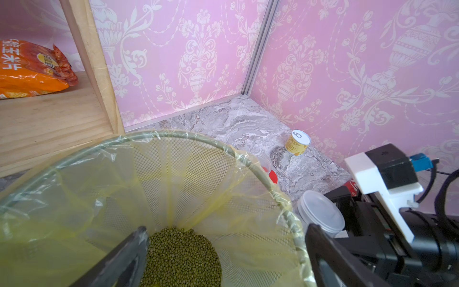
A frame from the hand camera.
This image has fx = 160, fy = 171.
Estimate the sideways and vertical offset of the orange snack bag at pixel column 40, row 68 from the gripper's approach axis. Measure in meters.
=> 0.287 to the left, 0.070 up
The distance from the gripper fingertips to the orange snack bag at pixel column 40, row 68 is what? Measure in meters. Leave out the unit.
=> 0.359
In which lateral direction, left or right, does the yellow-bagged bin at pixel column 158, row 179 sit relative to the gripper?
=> left
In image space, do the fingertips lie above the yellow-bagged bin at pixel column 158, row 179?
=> no
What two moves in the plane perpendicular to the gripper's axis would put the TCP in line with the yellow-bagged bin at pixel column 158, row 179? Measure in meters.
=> 0.095 to the left, 0.056 down
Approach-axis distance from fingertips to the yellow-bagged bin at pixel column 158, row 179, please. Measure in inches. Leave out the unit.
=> 4.4
